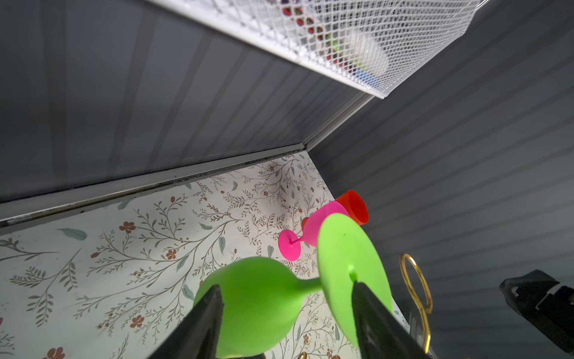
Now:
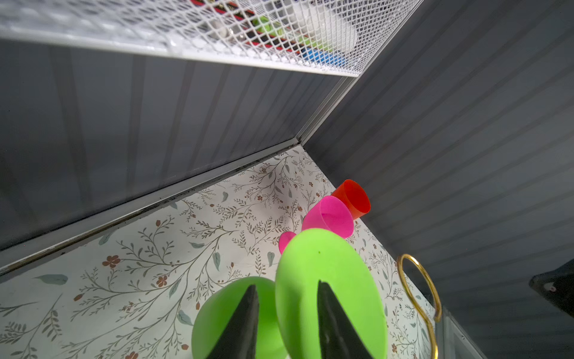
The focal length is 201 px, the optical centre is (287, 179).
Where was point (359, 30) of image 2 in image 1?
[390, 62]
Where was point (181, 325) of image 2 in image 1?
[185, 298]
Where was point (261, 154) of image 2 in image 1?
[269, 152]
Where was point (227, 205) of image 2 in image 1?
[236, 194]
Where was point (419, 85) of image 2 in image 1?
[425, 116]
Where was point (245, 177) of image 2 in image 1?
[254, 171]
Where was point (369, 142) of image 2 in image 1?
[371, 159]
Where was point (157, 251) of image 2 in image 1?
[169, 226]
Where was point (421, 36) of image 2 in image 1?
[433, 72]
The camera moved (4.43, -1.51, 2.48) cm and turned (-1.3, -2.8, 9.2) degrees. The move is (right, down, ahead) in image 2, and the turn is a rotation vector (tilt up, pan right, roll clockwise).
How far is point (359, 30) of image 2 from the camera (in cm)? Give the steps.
In image 1: (390, 62)
Lens distortion: small, but non-square pixels can throw off triangulation
Depth ≈ 23.3 cm
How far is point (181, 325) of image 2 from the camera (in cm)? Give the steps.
In image 1: (185, 298)
Lens distortion: small, but non-square pixels can throw off triangulation
Depth ≈ 30.7 cm
